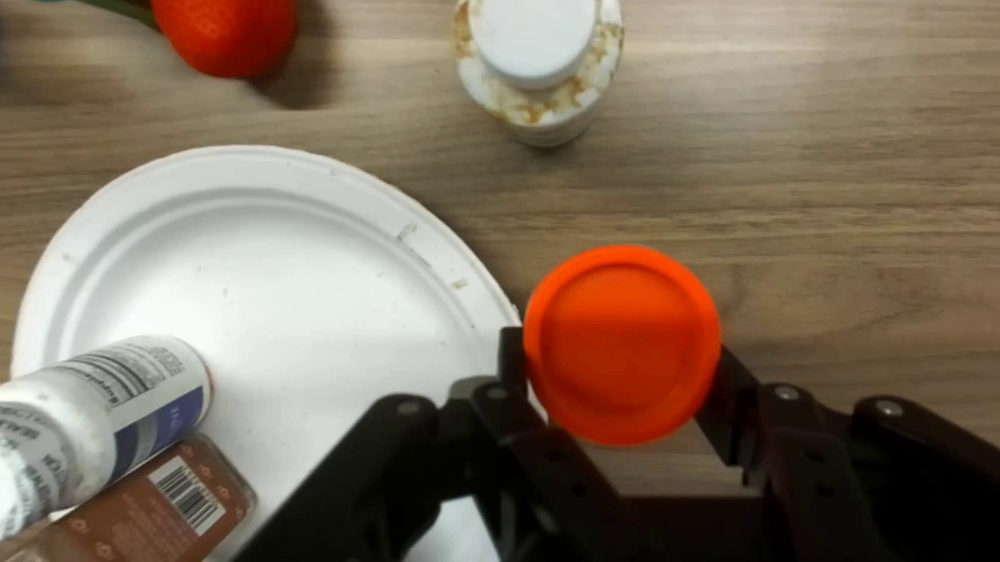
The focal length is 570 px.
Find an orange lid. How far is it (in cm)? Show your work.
Position in the image: (622, 344)
Endpoints: (622, 245), (622, 446)
Apparent size = 446 − 245 = 201 px
Physical size ≈ 5.2 cm
Distance = focal length × physical size / apparent size = 570 × 5.2 / 201 = 14.7 cm
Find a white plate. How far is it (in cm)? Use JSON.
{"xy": [328, 289], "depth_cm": 22.9}
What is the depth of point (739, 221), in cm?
21.1
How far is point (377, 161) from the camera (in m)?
0.221
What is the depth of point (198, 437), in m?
0.244
